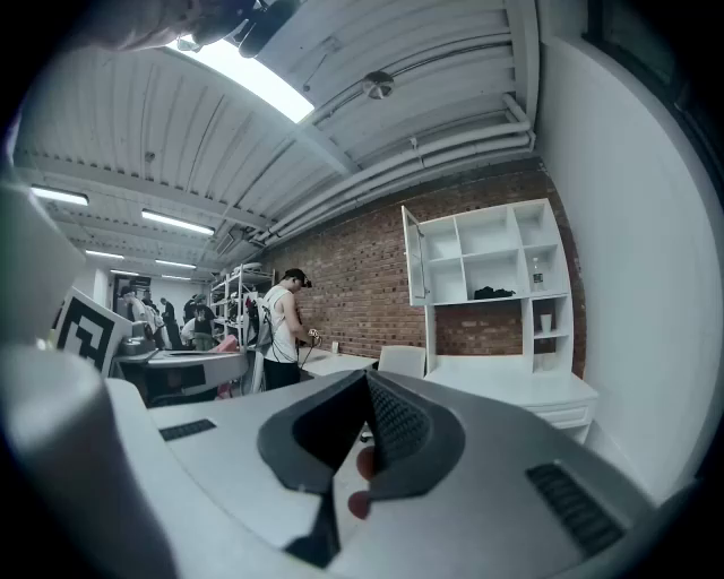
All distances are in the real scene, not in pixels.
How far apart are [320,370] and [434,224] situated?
5.053 feet

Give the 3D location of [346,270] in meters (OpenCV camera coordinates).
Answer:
(-0.230, -0.206, 2.023)

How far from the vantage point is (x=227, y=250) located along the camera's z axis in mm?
3114

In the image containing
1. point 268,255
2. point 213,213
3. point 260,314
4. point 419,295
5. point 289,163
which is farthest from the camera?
point 268,255

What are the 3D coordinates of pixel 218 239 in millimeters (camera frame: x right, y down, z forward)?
(-3317, -1105, 3084)

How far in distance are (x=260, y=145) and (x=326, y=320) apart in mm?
2151

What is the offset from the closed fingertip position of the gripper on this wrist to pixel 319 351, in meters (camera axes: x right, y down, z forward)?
(-0.586, 0.753, 1.964)

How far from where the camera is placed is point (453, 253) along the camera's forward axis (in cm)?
133.7

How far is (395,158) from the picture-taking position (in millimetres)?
1291

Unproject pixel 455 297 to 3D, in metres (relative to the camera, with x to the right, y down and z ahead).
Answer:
(0.720, 0.080, 1.289)

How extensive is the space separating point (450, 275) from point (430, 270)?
0.183 m

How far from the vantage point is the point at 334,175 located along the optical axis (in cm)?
191.1

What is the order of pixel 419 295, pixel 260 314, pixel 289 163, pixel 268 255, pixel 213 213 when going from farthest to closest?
pixel 268 255, pixel 213 213, pixel 289 163, pixel 260 314, pixel 419 295

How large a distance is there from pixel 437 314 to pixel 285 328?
1.290m

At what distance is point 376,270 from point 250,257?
3.168m

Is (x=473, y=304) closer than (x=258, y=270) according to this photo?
Yes

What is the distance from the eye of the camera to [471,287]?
4.067 ft

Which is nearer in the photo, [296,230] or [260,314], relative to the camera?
[260,314]

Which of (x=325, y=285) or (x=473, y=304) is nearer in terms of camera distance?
(x=473, y=304)

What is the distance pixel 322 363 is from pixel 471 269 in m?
1.588

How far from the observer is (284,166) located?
166.1cm

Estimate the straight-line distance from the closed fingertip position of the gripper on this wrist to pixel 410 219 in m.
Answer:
1.161

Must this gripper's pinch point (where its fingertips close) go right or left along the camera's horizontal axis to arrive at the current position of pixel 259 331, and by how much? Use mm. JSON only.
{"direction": "left", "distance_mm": 896}

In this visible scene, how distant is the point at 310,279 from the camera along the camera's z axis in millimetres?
2363

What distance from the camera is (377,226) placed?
1863 mm

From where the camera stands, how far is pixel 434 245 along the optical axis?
142.3cm

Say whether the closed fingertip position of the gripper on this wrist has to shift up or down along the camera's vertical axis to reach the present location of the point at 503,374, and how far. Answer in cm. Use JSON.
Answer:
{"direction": "down", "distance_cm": 51.7}
